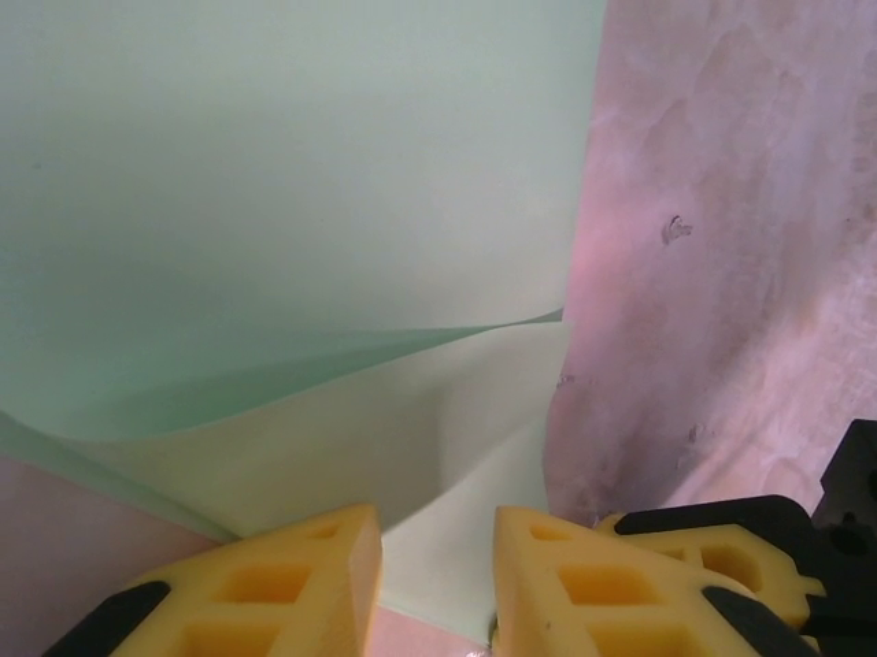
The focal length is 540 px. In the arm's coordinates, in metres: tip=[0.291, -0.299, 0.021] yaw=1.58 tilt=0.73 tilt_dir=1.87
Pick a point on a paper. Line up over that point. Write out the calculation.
Paper: pixel (288, 218)
Spot straight below the gripper: (408, 511)
Offset right in the picture: about -0.020 m
Offset up in the picture: about 0.054 m
Picture right, in the arm's axes = (cos(yaw), sin(yaw)) = (cos(1.58), sin(1.58)) = (-0.009, 1.000)
Picture up, in the arm's axes = (-sin(yaw), cos(yaw)) = (-1.000, -0.009)
Move = offset right * picture right + offset up * picture up = -0.020 * (-0.009, 1.000) + 0.054 * (-1.000, -0.009) = (-0.054, -0.020) m
Target = tip + move = (0.291, -0.299) + (-0.054, -0.020) = (0.237, -0.319) m
Distance to move = sqrt((-0.054)^2 + (-0.020)^2) = 0.058 m
Lined up before the move (within 0.02 m)? 0.058 >= 0.02, so no
